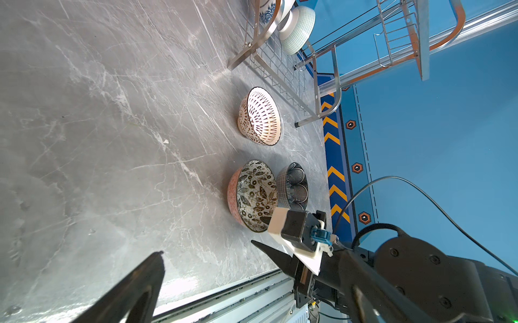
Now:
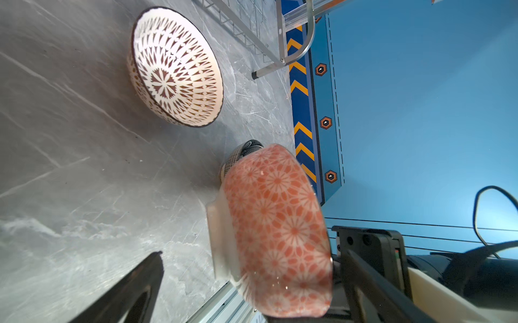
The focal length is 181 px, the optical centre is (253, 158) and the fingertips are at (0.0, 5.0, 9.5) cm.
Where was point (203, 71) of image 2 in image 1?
[270, 118]
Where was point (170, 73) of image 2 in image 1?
[252, 118]
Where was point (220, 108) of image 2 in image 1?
[278, 138]
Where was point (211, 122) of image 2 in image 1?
[274, 144]
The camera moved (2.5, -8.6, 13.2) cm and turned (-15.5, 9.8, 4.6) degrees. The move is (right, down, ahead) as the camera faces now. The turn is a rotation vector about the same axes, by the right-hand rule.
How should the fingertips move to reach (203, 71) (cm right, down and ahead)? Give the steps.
Same point in image 1: (270, 118)
Lens distortion: small
With the camera's turn undone = (270, 118) rotated by (15.5, -9.8, -4.6) degrees = (233, 62)
Parallax in x = 233 - 203 = 30 px
Pixels from centre = 233 - 253 = -20 px
Depth = (focal length · move right - pixels from centre · move ahead) / parallax = (181 · 2.5 - (-20) · 13.2) / 30 = (452.5 - (-264)) / 30 = 716.5 / 30 = 23.9 cm
Right of the camera ≈ -6.6 cm
Down from the camera ≈ -10.8 cm
From the fingertips = (right, down, depth) - fingertips = (-6.6, -10.8, 23.9) - (0.0, 5.0, 9.5) = (-6.6, -15.8, 14.4) cm
Between the fingers? no
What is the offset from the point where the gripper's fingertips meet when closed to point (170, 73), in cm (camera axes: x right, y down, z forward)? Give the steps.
Same point in image 1: (252, 118)
Lens distortion: small
With the camera's turn undone = (252, 118) rotated by (15.5, -9.8, -4.6) degrees = (213, 62)
Parallax in x = 213 - 170 = 43 px
Pixels from centre = 213 - 253 = -40 px
Depth = (focal length · move right - pixels from centre · move ahead) / parallax = (181 · 2.5 - (-40) · 13.2) / 43 = (452.5 - (-528)) / 43 = 980.5 / 43 = 22.8 cm
Right of the camera ≈ -10.4 cm
Down from the camera ≈ -10.1 cm
From the fingertips = (right, down, depth) - fingertips = (-10.4, -10.1, 22.8) - (0.0, 5.0, 9.5) = (-10.4, -15.1, 13.3) cm
Between the fingers? no
